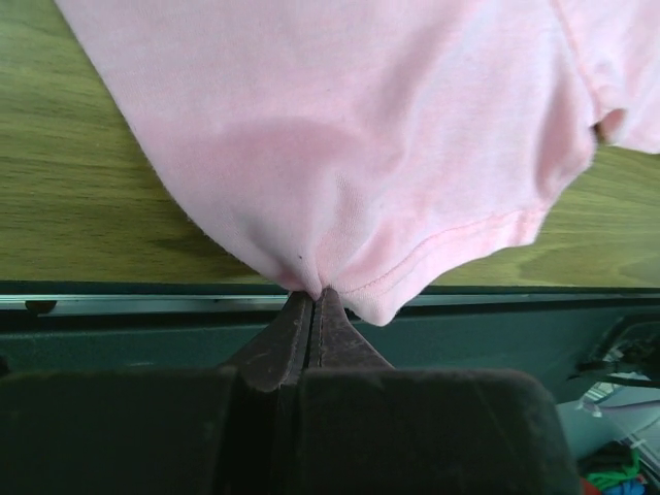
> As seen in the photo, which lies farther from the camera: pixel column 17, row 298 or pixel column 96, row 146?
pixel column 17, row 298
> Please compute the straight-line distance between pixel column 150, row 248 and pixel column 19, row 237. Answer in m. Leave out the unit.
0.035
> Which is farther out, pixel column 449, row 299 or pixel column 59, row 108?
pixel column 449, row 299
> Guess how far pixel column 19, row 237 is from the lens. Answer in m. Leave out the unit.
0.114
